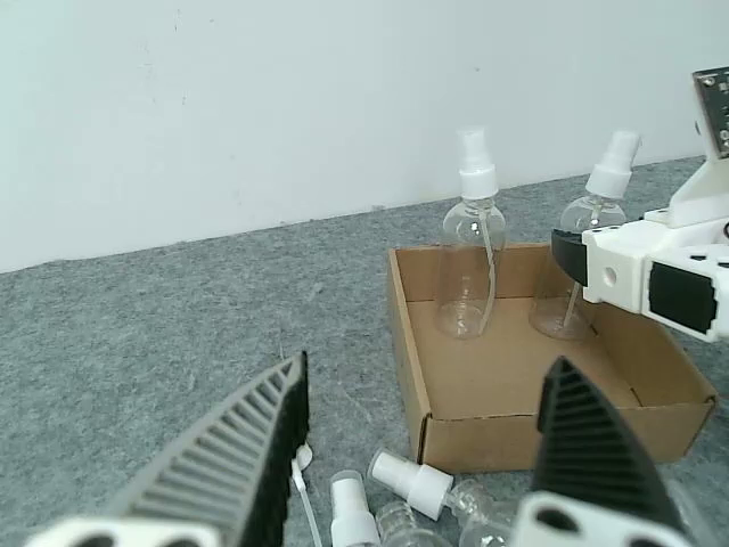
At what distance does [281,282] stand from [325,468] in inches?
7.20

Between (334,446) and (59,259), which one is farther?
(59,259)

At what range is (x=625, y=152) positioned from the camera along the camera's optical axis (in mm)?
314

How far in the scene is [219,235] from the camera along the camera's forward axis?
49.6 cm

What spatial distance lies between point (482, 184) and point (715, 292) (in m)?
0.14

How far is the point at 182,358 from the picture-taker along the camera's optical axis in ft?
1.18

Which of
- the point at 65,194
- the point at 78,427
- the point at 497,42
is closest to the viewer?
the point at 78,427

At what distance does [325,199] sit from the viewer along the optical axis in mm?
514

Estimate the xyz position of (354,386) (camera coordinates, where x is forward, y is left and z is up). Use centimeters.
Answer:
(33.8, 0.6, -7.3)

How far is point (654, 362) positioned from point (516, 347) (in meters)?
0.09

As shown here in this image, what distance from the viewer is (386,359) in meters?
0.36

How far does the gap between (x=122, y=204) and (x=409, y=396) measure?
0.31 meters

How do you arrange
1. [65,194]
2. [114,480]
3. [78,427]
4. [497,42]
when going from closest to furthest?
1. [114,480]
2. [78,427]
3. [65,194]
4. [497,42]

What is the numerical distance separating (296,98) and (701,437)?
0.39m

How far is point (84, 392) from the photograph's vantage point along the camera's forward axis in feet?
1.10

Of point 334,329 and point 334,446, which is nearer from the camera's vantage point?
point 334,446

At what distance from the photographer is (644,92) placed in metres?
0.57

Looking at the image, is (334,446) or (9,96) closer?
(334,446)

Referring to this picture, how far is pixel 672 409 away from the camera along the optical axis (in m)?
0.26

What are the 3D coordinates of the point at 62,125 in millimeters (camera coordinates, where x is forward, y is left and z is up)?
(404, 236, 117)

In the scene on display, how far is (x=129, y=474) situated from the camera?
28.9cm

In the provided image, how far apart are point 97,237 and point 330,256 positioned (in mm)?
209

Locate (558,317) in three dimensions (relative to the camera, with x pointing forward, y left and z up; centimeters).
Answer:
(37.6, -14.3, -3.1)
